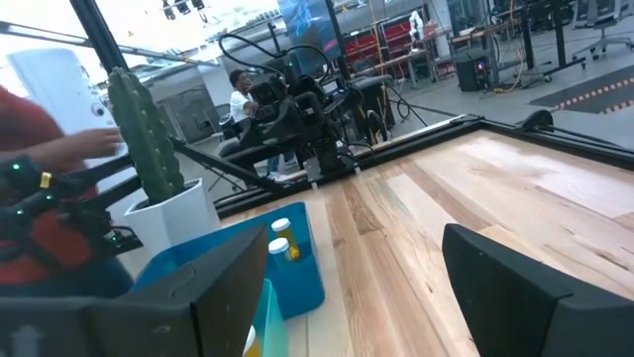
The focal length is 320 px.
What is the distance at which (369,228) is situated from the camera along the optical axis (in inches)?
19.87

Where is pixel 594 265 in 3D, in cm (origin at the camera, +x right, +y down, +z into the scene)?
(25.7, 7.9, 29.8)

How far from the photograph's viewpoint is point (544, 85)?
4.275 meters

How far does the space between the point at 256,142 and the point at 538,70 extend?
556.3 centimetres

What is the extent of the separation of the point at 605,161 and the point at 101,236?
103.7 centimetres

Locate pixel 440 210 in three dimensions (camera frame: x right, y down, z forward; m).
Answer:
(0.179, 0.044, 0.479)

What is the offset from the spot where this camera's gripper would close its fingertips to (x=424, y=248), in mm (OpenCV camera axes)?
(122, 67, 299)

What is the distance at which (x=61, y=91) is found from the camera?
12.916ft

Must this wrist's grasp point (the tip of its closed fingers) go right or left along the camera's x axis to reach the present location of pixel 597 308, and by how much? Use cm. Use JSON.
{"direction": "right", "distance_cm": 3.4}

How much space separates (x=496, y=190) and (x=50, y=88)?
5.014 metres

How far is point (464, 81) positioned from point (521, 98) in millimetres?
1456

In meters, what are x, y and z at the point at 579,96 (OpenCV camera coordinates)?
(2.807, -0.916, 3.447)

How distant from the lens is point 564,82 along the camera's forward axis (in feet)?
13.530

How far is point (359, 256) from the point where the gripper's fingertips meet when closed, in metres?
0.349

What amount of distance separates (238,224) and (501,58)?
20.189 feet

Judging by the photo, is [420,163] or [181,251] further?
[420,163]

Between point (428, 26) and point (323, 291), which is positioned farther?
point (428, 26)

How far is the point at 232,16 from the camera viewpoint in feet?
14.795

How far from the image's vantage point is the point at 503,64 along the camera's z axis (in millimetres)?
5244

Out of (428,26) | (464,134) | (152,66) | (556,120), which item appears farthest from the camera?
(428,26)

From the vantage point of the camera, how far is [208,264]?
7.3cm

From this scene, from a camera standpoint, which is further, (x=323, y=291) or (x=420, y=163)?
(x=420, y=163)

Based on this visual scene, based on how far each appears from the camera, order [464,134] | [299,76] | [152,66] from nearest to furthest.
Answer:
[299,76]
[464,134]
[152,66]

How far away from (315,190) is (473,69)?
5.454m

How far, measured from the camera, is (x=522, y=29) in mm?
4965

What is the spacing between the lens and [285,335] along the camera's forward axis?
34.6 cm

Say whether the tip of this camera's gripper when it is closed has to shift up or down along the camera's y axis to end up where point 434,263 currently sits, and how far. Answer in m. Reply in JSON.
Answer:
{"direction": "down", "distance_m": 0.078}
